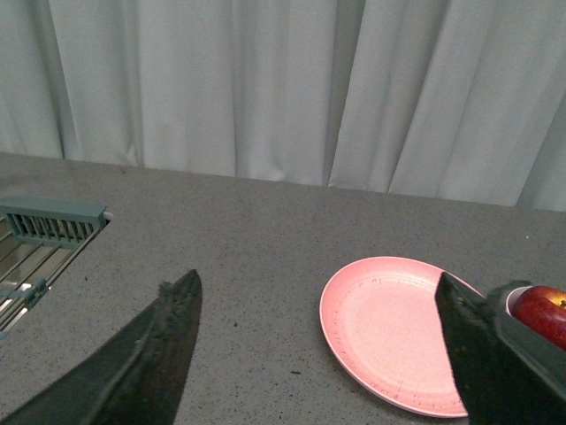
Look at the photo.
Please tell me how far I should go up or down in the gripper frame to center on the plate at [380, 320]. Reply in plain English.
About 10.6 inches down.
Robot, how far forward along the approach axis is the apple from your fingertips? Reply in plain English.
Around 8.5 inches forward.
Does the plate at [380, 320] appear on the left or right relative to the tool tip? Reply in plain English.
That's right.
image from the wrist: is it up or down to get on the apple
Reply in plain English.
Down in the wrist-cam view.
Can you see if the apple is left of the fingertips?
No.
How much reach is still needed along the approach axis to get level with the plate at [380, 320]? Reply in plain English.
About 9.6 inches, forward only.
